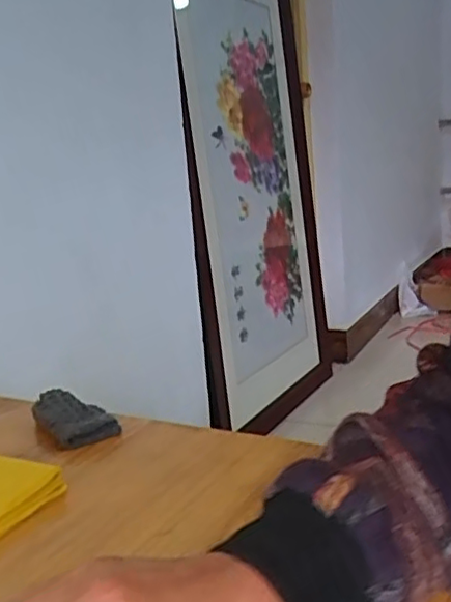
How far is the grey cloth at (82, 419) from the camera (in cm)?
70.4
